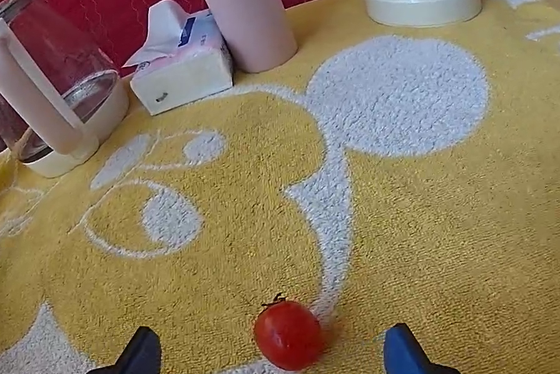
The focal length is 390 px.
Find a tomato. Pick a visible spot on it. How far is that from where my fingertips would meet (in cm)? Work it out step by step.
Where the fingertips would meet: pixel (275, 335), depth ≈ 12.9 cm
Tomato: pixel (287, 329), depth ≈ 14.4 cm
Ahead = object depth − fingertip depth = 14.4 − 12.9 = 1.5 cm
Right of the fingertips ≈ 0.5 cm
Down from the fingertips ≈ 0.2 cm
Straight-line distance = √(ahead² + right² + down²) = √(1.5² + 0.5² + 0.2²) = 1.6 cm
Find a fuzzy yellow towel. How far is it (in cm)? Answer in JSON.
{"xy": [517, 182], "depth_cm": 17.1}
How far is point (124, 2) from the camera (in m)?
0.624
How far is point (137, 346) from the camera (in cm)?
10.3
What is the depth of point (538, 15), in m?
0.263
